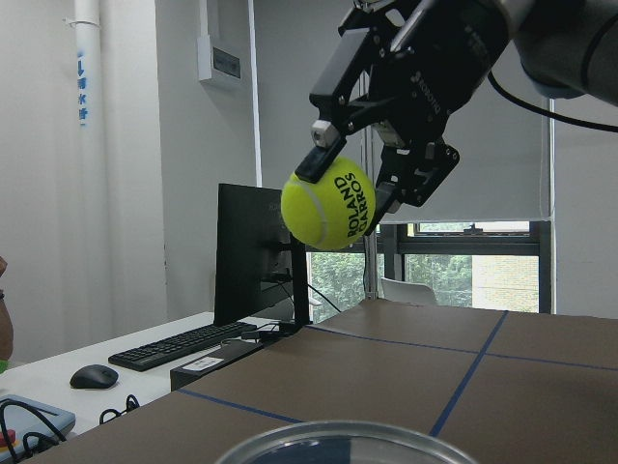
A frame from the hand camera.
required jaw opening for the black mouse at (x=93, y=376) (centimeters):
5.7
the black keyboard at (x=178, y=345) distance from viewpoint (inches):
49.4
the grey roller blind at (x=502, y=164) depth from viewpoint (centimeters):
233.3
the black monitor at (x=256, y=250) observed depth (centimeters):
112.2
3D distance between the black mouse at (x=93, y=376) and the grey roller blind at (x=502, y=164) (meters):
2.108
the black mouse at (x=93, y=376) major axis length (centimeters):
10.2
